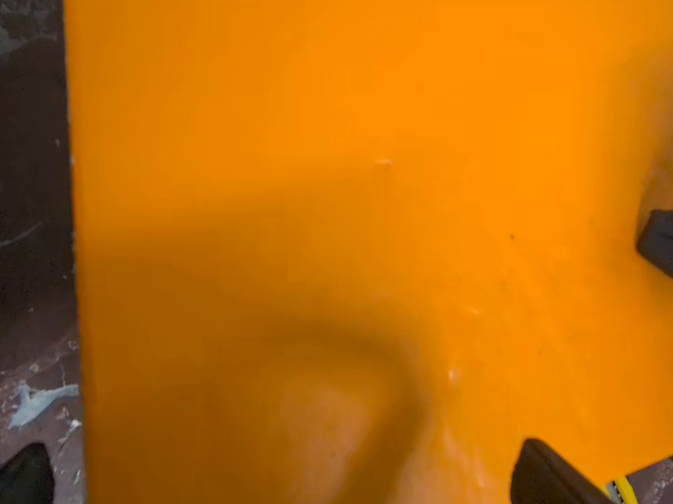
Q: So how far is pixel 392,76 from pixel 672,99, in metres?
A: ~0.117 meters.
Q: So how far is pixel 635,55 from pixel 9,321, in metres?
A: ~0.255 meters.
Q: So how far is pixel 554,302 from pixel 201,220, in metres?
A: ~0.107 meters.
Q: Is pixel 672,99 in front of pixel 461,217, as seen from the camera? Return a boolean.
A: False
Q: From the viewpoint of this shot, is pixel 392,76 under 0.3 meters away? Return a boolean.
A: True
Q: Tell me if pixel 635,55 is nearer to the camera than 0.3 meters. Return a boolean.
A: True
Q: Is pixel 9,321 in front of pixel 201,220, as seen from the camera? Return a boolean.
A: False
